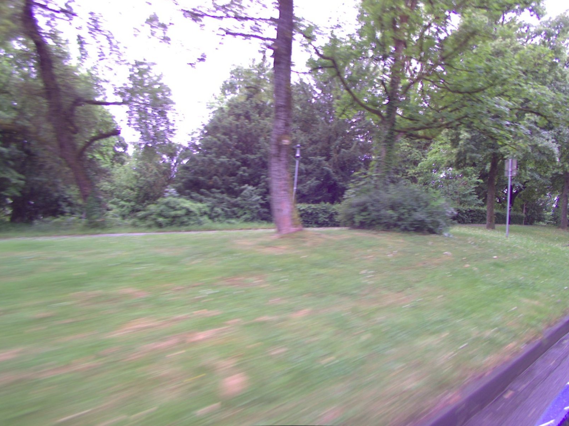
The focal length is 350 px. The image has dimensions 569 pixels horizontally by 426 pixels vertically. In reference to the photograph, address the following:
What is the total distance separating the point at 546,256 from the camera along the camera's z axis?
8.43 metres

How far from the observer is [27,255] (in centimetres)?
562

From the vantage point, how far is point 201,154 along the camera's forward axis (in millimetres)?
19370

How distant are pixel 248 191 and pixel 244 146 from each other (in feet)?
12.9

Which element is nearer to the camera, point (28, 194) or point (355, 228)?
point (355, 228)

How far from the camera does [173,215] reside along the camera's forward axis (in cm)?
1642

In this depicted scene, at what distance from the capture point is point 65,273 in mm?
4784

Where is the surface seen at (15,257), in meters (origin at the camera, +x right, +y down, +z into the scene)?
(-4.05, 0.64, 5.45)

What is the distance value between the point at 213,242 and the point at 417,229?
5.66 m

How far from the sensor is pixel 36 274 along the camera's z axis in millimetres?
4739

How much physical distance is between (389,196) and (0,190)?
74.9 ft

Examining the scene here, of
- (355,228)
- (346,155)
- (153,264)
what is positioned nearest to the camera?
(153,264)

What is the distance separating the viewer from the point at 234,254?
6.39m

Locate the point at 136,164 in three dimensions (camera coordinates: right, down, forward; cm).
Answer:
(-1266, -402, 3067)

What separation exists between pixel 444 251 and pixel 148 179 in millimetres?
24689

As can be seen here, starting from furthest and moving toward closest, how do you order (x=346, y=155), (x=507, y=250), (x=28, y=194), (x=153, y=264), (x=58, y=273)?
(x=28, y=194), (x=346, y=155), (x=507, y=250), (x=153, y=264), (x=58, y=273)

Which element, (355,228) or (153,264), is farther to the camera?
(355,228)

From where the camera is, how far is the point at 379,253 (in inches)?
277

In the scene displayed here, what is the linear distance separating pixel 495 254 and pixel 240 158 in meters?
17.2

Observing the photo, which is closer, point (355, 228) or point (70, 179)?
point (355, 228)

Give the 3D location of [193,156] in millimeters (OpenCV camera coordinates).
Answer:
(-5076, -3054, 19945)

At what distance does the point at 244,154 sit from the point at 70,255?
15.5 m

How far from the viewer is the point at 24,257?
5384mm
